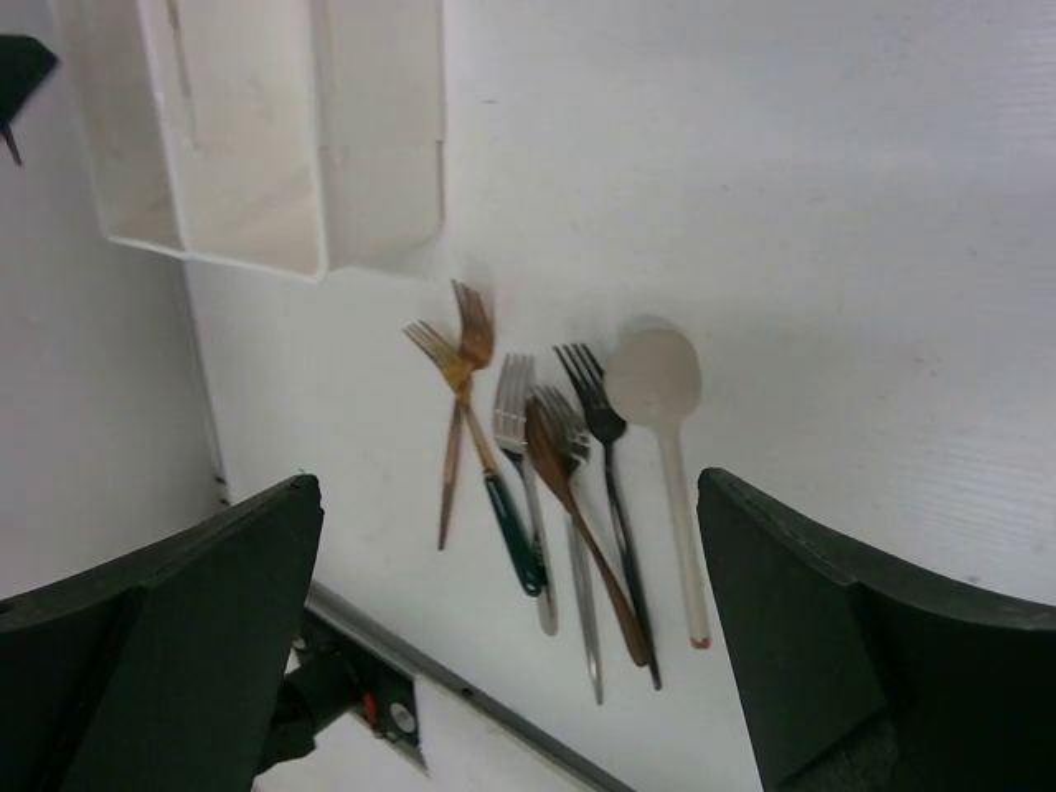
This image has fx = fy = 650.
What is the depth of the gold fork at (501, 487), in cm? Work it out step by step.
Actual size ≈ 18.1 cm
Opposite edges: (427, 324), (545, 582)
Size in pixels = √((545 − 427)² + (582 − 324)²) = 284 px
Depth = focal length × actual size / size in pixels = 650 × 18.1 / 284 = 41.4 cm
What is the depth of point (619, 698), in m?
0.412
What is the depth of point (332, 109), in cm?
30.1
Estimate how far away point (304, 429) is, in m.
0.565
